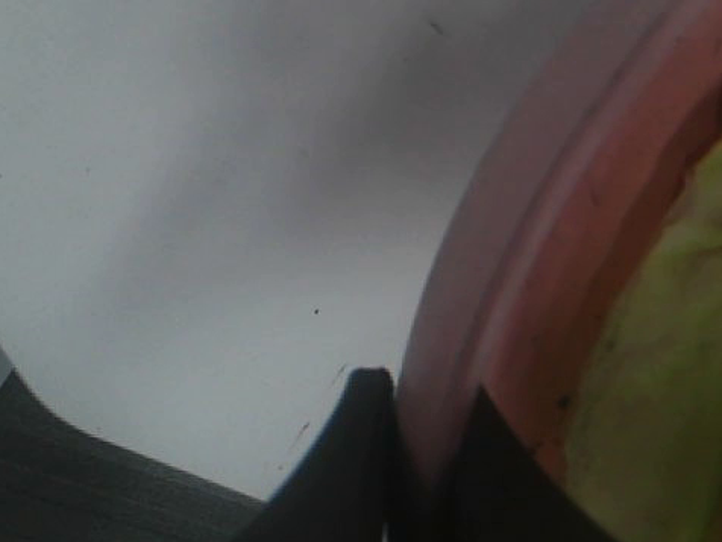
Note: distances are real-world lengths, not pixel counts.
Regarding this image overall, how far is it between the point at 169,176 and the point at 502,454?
159 mm

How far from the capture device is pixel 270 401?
0.260m

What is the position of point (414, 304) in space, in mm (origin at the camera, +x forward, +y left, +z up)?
(259, -18, -11)

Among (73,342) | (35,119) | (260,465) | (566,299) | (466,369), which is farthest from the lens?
(260,465)

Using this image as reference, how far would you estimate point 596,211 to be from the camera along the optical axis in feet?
0.365

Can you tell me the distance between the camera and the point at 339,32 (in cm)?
21.8

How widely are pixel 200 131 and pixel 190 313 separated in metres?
0.058

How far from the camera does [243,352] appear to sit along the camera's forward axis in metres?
0.251

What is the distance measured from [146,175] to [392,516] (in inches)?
5.88

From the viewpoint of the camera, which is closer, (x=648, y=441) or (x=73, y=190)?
(x=648, y=441)

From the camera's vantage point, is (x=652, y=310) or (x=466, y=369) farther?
(x=652, y=310)

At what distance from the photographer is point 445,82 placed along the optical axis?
23.2 cm

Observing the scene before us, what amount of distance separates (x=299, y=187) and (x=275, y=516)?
16.4cm

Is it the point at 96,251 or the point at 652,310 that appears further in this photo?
the point at 96,251

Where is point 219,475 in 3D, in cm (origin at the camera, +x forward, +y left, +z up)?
(26.7, 4.8, -6.9)

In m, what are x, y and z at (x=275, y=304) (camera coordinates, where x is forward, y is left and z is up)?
(0.247, 0.027, -0.011)

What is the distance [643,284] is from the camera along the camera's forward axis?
0.114 metres

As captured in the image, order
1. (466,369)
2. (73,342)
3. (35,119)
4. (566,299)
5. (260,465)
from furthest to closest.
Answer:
(260,465)
(73,342)
(35,119)
(566,299)
(466,369)

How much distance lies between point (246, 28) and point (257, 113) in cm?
2.4

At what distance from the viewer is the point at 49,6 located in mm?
198

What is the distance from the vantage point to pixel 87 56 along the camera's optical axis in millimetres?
205

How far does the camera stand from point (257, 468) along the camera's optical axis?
10.60 inches

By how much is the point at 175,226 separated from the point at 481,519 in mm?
171
